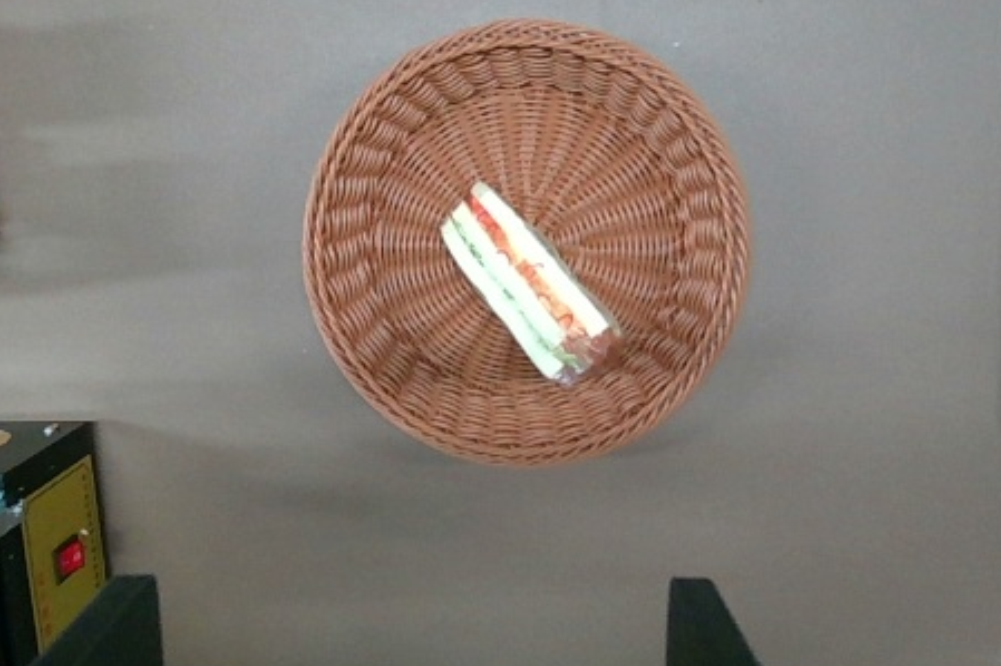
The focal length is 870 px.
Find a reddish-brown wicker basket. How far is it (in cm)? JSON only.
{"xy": [625, 181], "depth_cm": 59.6}
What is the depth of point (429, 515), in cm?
66.3
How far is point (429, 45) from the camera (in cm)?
54.8
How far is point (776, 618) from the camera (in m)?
0.664
